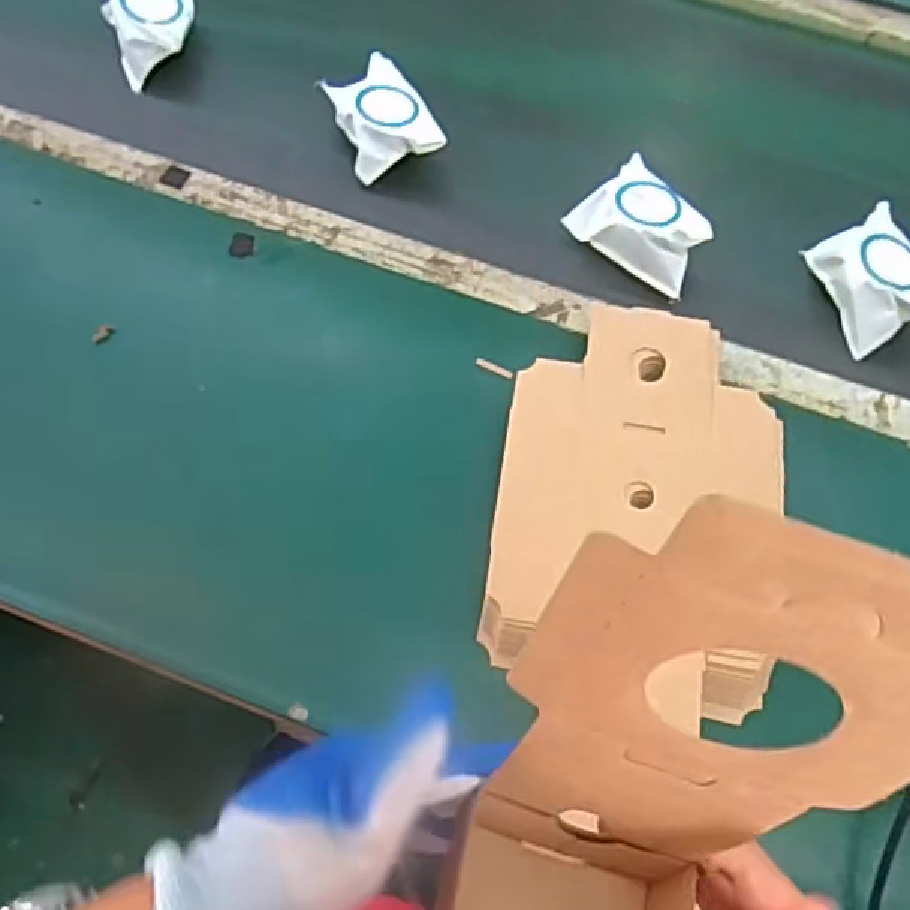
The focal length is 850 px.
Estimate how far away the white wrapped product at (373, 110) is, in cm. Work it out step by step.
Opposite edges: (373, 51), (426, 154)
Actual size ≈ 10.2 cm
Size in pixels = √((426 - 373)² + (154 - 51)²) = 116 px
Distance from the camera = focal length × actual size / size in pixels = 850 × 10.2 / 116 = 74.7 cm
